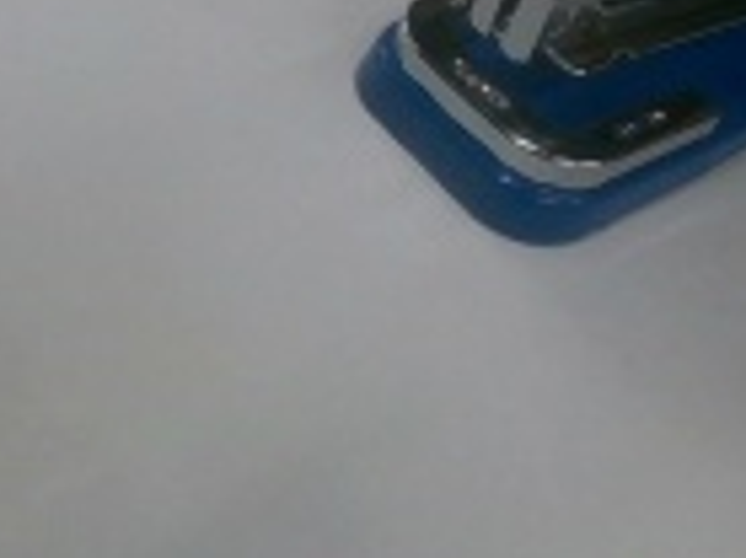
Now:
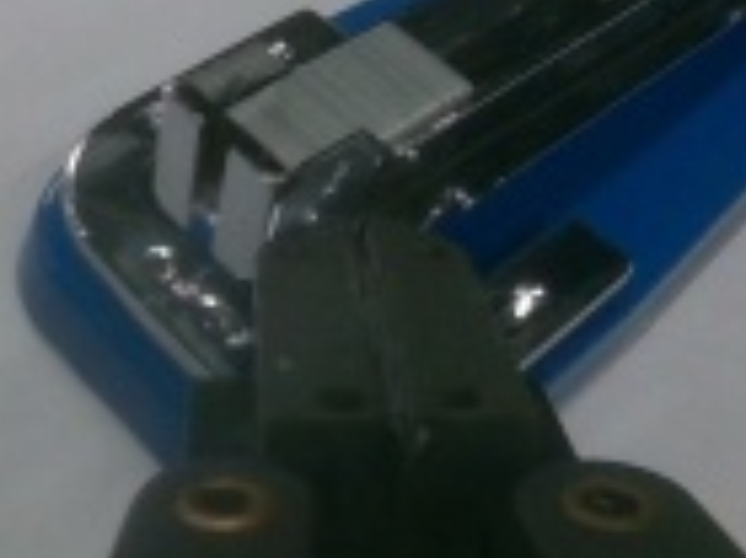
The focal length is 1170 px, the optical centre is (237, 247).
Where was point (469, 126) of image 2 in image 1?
[647, 13]
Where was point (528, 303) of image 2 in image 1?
[660, 120]
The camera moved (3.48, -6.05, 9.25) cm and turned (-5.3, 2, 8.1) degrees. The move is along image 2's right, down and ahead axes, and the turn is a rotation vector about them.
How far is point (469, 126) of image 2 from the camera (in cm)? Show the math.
Match in image 1: (647, 13)
Lens distortion: small
With the camera's turn undone = (647, 13) rotated by (5.3, -2, -8.1) degrees = (566, -152)
Parallax in y = -152 - 126 = -278 px
Pixels from centre = -152 - 247 = -399 px
Depth = (focal length · move down - pixels from centre · move ahead) / parallax = (1170 · (-6.05) - (-399) · 9.25) / (-278) = (-7078.5 - (-3690.75)) / (-278) = -3387.75 / (-278) = 12.2 cm
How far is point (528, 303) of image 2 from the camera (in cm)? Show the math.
Match in image 1: (660, 120)
Lens distortion: small
With the camera's turn undone = (660, 120) rotated by (5.3, -2, -8.1) degrees = (591, -45)
Parallax in y = -45 - 303 = -348 px
Pixels from centre = -45 - 247 = -292 px
Depth = (focal length · move down - pixels from centre · move ahead) / parallax = (1170 · (-6.05) - (-292) · 9.25) / (-348) = (-7078.5 - (-2701)) / (-348) = -4377.5 / (-348) = 12.6 cm
